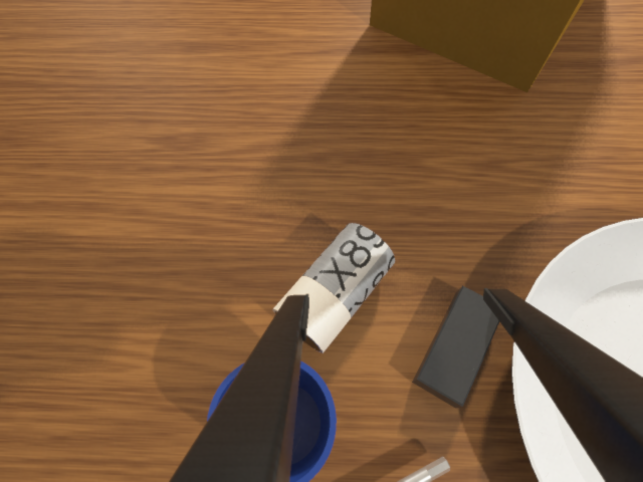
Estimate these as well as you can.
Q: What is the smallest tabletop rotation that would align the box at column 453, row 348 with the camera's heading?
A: About 34°.
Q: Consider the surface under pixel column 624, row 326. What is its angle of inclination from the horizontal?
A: About 0°.
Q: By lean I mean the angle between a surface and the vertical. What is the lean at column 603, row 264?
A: About 55°.
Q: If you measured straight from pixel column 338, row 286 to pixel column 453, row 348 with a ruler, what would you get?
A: About 6 cm.
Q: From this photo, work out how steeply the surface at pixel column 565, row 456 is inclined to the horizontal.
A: About 31°.
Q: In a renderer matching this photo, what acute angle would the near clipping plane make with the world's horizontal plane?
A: About 25°.
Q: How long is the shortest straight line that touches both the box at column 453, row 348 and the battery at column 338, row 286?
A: About 4 cm.
